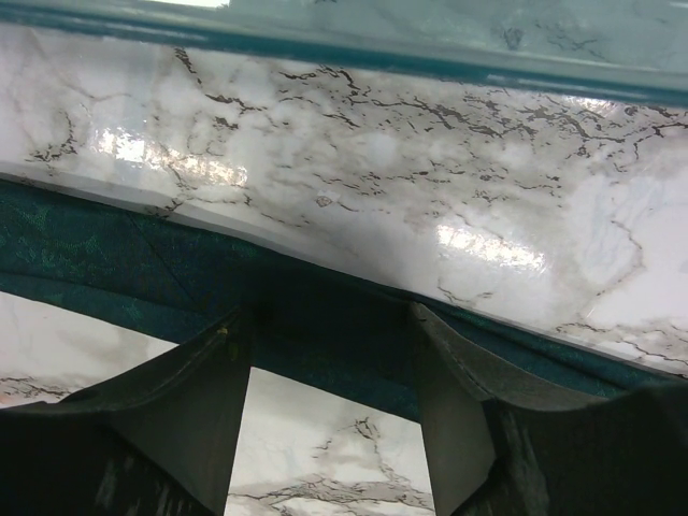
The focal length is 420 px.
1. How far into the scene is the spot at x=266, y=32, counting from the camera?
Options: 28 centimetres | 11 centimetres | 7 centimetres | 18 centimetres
11 centimetres
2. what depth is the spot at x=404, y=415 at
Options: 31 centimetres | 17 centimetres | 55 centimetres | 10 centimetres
17 centimetres
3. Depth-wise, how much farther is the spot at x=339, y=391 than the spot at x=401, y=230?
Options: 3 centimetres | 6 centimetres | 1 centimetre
3 centimetres
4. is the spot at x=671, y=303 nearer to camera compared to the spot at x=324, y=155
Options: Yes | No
No
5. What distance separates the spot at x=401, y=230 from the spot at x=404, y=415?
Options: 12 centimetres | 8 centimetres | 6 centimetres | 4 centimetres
8 centimetres
